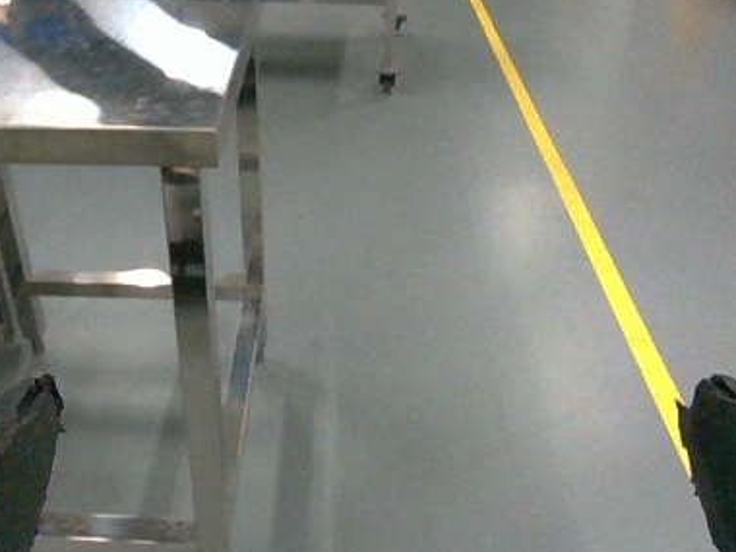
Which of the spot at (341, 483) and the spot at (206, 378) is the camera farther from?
spot at (341, 483)

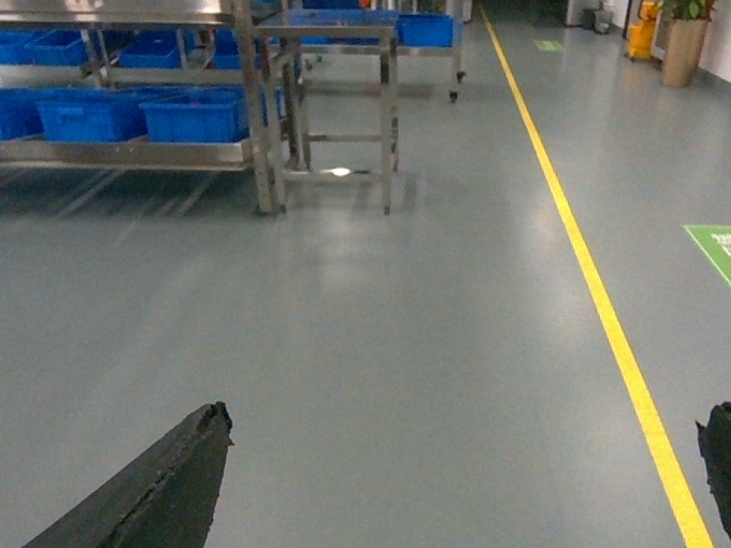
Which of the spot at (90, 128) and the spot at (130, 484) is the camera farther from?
spot at (90, 128)

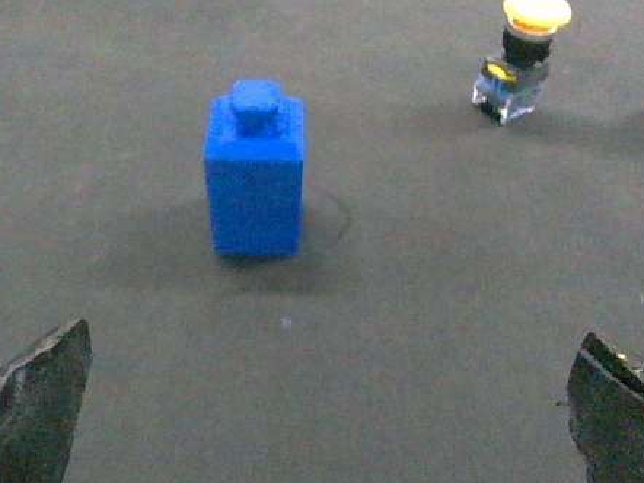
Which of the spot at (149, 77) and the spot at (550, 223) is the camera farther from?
spot at (149, 77)

